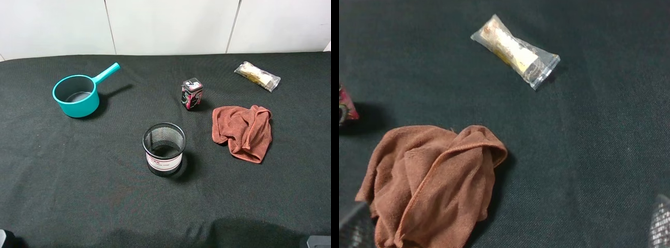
Between the surface at (418, 53) and the surface at (475, 1), how far is it?
The actual distance between the surface at (475, 1) and the surface at (418, 53) is close to 5.6 inches.
How much distance separates the camera from the crumpled brown cloth located at (432, 189)?
The camera sees the crumpled brown cloth located at (432, 189) at a depth of 14.0 inches.
Which of these two is further from the camera: the surface at (512, 169), the surface at (418, 53)?
Of the two, the surface at (512, 169) and the surface at (418, 53), the farther is the surface at (418, 53).
From where this photo was taken, how far away is the surface at (668, 77)?
The depth of the surface at (668, 77) is 20.4 inches.
the camera and the surface at (489, 51) more than 15 inches apart?
yep
Which has more distance from the camera: the surface at (414, 88) or the surface at (475, 1)?
Of the pair the surface at (475, 1) and the surface at (414, 88), the one farther out is the surface at (475, 1).
how far between the crumpled brown cloth located at (432, 189) and the surface at (512, 169)
Between the crumpled brown cloth located at (432, 189) and the surface at (512, 169), the distance is 4.5 inches.
